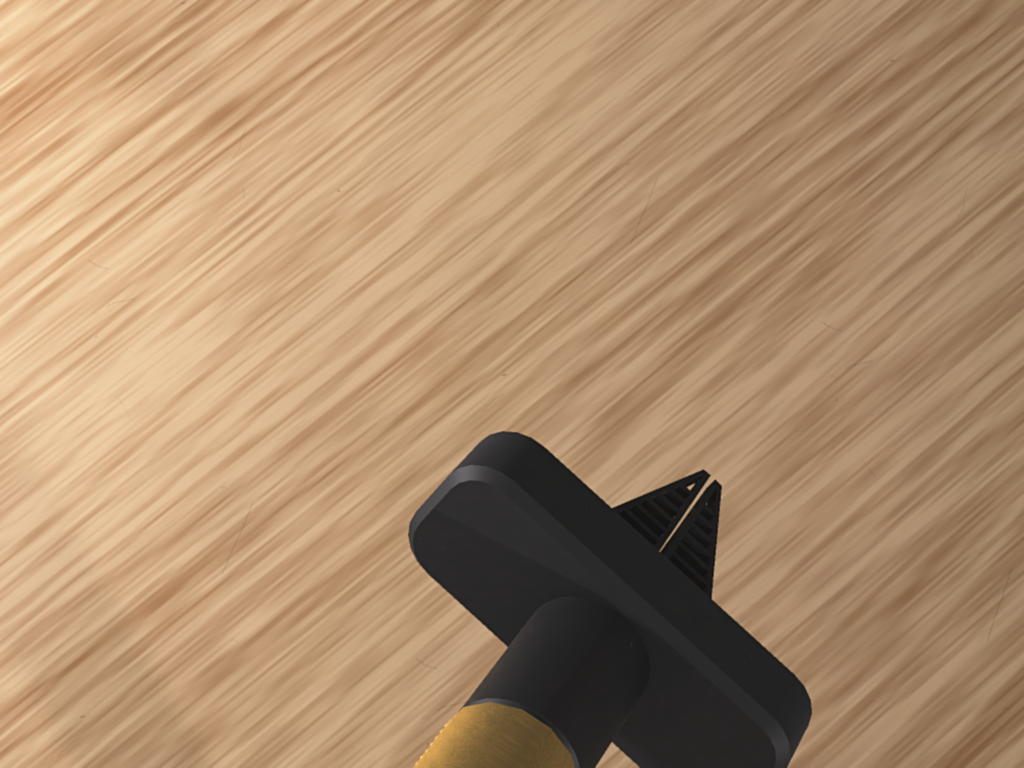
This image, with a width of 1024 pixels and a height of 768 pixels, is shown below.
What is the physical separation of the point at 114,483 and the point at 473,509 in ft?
1.069

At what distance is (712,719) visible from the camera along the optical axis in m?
0.605

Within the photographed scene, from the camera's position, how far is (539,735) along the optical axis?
547 mm

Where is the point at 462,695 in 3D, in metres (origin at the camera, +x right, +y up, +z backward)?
(-0.022, -0.137, -0.863)

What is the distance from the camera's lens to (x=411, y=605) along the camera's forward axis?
2.864ft

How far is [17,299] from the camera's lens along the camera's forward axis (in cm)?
90.9

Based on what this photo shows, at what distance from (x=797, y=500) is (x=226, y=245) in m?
0.289

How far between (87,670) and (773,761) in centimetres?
37.7

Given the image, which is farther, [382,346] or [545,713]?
[382,346]

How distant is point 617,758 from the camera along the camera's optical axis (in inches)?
33.71

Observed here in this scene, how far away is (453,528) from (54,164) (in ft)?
1.302

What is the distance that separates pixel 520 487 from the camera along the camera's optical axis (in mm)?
601

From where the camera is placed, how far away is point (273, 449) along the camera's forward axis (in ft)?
2.922

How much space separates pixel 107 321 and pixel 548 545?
0.371m

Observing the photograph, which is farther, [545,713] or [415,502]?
[415,502]

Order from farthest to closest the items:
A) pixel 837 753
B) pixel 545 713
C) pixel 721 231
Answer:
1. pixel 721 231
2. pixel 837 753
3. pixel 545 713

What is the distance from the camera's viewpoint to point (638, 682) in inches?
23.38

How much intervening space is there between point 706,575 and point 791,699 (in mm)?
65

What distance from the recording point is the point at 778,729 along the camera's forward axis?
59.9 centimetres

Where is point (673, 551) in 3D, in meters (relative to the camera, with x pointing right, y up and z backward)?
(0.054, -0.056, -0.656)

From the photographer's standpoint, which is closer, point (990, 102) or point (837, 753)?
point (837, 753)

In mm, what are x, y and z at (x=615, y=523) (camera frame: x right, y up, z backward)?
(33, -44, -615)

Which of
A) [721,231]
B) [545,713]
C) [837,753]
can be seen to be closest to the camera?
[545,713]
